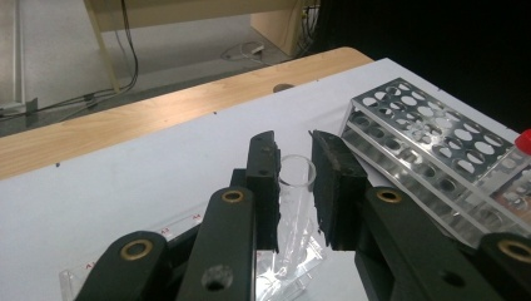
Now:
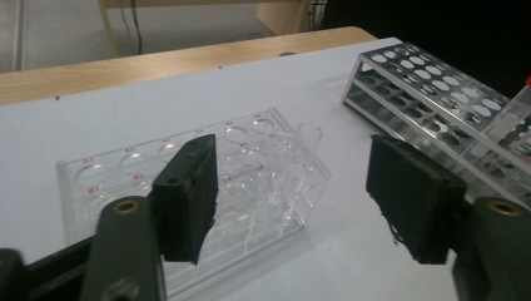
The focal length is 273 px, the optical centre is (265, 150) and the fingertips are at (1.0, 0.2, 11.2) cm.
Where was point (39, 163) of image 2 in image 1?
[43, 243]
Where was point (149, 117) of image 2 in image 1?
[148, 177]
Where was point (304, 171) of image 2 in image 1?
[303, 250]
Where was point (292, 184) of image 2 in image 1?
[295, 260]
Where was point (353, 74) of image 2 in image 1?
[347, 117]
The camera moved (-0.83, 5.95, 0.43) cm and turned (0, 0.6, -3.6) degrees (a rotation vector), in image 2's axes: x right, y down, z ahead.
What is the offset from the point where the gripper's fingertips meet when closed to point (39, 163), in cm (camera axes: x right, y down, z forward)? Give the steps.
In image 1: (43, 243)
Lens distortion: small
Without the rotation = (43, 243) rotated by (0, -0.6, 3.6) degrees = (33, 229)
Parallax in y = 229 − 163 = 66 px
Pixels from centre = 229 − 150 = 79 px
Depth = (focal length × move down − pixels from centre × move ahead) / parallax = (273 × 5.95 − 79 × 0.43) / 66 = (1624.35 − 33.97) / 66 = 1590.38 / 66 = 24.1 cm
Right of the camera ≈ -20.2 cm
Down from the camera ≈ 1.2 cm
Offset = (right, down, depth) − fingertips = (-20.2, 1.2, 24.1) − (1.0, 0.2, 11.2) = (-21.2, 1.0, 12.9) cm
Would closing now pinch that exact spot? no
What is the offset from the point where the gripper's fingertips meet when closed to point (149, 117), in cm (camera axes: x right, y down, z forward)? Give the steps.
In image 1: (148, 177)
Lens distortion: small
Without the rotation = (148, 177) rotated by (0, -0.6, 3.6) degrees = (143, 170)
Parallax in y = 170 − 117 = 53 px
Pixels from centre = 170 − 150 = 20 px
Depth = (focal length × move down − pixels from centre × move ahead) / parallax = (273 × 5.95 − 20 × 0.43) / 53 = (1624.35 − 8.6) / 53 = 1615.75 / 53 = 30.5 cm
Right of the camera = (x − centre x) × depth / focal length = (149 − 265) × 30.5 / 273 = -13.0 cm
Down from the camera = (y − centre y) × depth / focal length = (117 − 150) × 30.5 / 273 = -3.7 cm
Offset = (right, down, depth) − fingertips = (-13.0, -3.7, 30.5) − (1.0, 0.2, 11.2) = (-14.0, -3.9, 19.3) cm
Would closing now pinch that exact spot? no
